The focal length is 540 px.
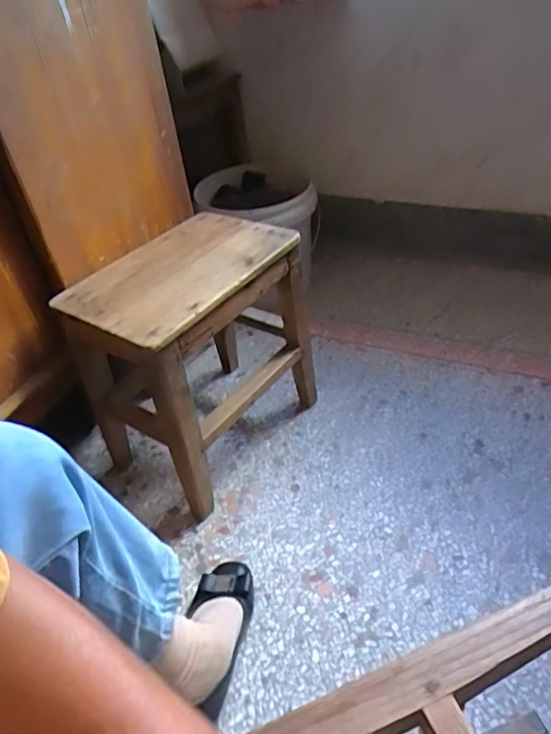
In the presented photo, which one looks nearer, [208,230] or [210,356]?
[208,230]

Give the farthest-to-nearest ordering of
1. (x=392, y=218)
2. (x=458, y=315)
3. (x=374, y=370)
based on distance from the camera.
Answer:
(x=392, y=218) > (x=458, y=315) > (x=374, y=370)

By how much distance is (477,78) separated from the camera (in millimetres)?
1231

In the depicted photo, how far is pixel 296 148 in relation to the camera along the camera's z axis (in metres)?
1.405

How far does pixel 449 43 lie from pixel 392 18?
14.4cm

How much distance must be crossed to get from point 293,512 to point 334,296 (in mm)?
657

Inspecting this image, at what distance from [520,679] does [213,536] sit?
0.439 meters

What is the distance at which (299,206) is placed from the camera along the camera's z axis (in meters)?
1.180

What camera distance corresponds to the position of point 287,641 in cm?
69.4

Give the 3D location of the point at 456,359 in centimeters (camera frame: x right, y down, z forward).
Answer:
(36.6, -1.5, 109.9)

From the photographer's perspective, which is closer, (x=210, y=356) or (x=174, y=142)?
(x=174, y=142)

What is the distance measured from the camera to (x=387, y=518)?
2.699 ft

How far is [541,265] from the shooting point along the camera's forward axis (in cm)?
130.2

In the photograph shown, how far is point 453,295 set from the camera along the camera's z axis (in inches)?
50.45

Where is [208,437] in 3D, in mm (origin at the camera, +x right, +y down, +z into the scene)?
(-96, 102, 789)

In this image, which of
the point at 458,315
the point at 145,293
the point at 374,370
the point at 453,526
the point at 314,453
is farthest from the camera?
the point at 458,315

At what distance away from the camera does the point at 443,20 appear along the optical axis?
3.874 feet

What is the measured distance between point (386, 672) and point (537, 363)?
868 millimetres

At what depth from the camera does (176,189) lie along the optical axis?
1021mm

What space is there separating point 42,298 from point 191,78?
81.1 cm

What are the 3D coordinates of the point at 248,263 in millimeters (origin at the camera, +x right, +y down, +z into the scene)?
(-37, -146, 768)

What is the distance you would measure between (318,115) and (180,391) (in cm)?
97.0

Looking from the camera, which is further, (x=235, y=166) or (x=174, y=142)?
(x=235, y=166)
